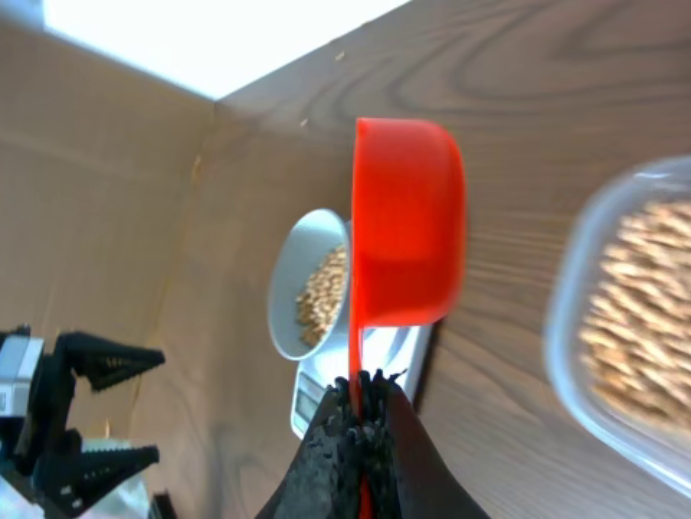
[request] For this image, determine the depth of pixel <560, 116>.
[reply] 0.308 m.
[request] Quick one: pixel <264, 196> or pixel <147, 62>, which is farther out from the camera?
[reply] Pixel <147, 62>.
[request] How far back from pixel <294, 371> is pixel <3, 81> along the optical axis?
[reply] 0.350 m.
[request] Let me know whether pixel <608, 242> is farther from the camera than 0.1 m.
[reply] Yes.
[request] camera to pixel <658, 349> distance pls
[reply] 0.182 m.
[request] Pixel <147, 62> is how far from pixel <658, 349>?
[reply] 1.019 m.
